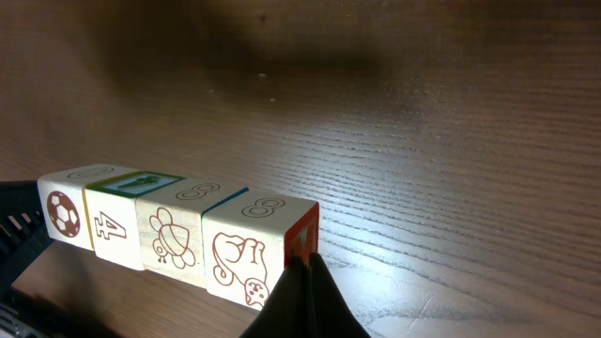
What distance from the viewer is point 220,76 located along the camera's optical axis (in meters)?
0.214

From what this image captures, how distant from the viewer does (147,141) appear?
256mm

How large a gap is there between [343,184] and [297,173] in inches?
1.29

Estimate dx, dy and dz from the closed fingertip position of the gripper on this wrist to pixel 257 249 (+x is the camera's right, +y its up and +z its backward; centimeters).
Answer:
(-1.2, 0.9, -0.1)

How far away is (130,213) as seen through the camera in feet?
0.376

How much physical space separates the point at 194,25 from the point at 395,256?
208 millimetres

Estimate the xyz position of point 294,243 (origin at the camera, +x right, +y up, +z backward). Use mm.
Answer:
(-1, -25, -100)

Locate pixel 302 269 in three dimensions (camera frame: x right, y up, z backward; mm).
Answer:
(1, -27, -81)

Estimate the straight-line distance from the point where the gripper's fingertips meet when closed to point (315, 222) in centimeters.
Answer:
2.7

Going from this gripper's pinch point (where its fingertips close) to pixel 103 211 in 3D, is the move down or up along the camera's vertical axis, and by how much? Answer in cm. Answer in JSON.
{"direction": "up", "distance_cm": 1.7}

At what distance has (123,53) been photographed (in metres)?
0.241

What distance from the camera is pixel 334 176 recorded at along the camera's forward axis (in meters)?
0.202

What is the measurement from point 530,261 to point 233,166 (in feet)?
0.647

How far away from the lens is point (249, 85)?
0.680 feet

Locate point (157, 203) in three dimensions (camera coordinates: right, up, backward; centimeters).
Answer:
(-5.1, -1.3, -11.0)

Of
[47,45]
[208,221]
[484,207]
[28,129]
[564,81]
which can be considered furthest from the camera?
[28,129]

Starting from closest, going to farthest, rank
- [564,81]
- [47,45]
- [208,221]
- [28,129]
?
1. [208,221]
2. [564,81]
3. [47,45]
4. [28,129]

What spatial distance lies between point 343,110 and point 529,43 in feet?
0.318

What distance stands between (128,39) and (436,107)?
0.752 feet

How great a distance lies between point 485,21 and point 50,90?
0.355 metres

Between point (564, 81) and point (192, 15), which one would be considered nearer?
point (564, 81)

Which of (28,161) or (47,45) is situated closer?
(47,45)

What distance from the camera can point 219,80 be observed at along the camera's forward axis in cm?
21.5

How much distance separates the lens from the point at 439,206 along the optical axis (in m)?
0.182

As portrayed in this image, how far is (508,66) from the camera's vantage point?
15.1 centimetres

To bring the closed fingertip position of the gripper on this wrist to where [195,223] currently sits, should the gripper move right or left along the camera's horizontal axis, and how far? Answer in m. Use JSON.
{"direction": "left", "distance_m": 0.034}
